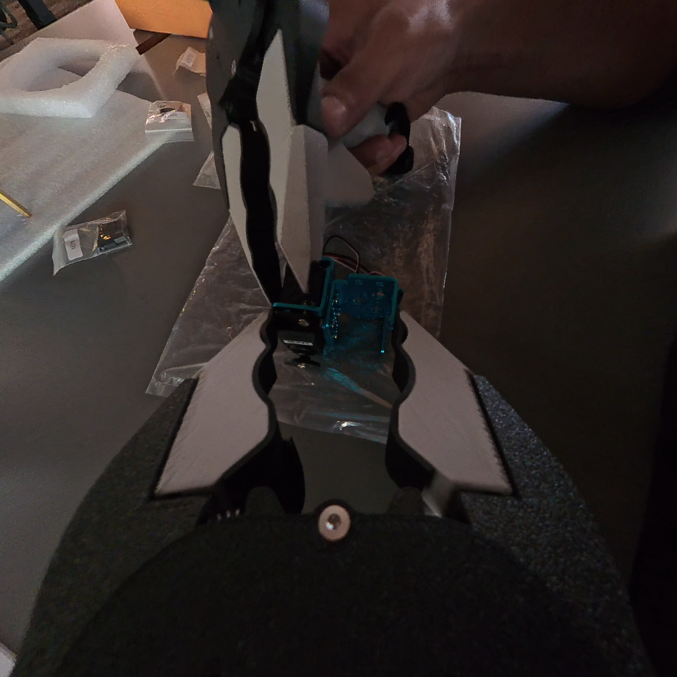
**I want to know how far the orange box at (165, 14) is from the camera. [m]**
Looks like 0.333 m.

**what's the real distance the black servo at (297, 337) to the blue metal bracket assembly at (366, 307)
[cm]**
Roughly 4.8 cm in a straight line.

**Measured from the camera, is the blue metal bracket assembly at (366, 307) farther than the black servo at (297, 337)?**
Yes.

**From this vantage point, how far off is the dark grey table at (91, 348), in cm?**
Its depth is about 19.3 cm.

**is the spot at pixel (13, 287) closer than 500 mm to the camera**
Yes.

